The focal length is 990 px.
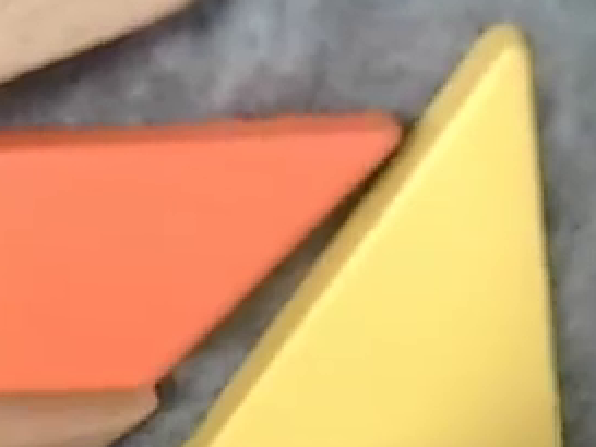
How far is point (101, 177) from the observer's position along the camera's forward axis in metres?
0.088

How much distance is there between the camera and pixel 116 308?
0.094 metres

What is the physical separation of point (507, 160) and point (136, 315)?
0.122 feet

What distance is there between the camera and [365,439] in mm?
103

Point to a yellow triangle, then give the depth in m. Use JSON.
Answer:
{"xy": [404, 404], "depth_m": 0.102}

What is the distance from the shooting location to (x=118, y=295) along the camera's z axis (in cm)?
9.3

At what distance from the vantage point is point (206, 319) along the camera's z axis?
0.313ft

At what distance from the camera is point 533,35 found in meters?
0.096

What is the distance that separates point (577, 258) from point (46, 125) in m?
0.054

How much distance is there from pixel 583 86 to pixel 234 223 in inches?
1.38

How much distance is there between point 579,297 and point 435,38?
0.104 feet

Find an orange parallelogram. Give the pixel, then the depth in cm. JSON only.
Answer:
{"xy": [36, 260], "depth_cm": 9.0}

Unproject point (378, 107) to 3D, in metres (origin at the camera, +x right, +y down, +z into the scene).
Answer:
(0.007, -0.011, 0.096)

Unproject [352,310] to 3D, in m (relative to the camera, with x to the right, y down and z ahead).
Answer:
(0.005, 0.009, 0.097)

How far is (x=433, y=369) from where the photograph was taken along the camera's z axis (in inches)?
3.98

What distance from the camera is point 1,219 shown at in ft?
0.290
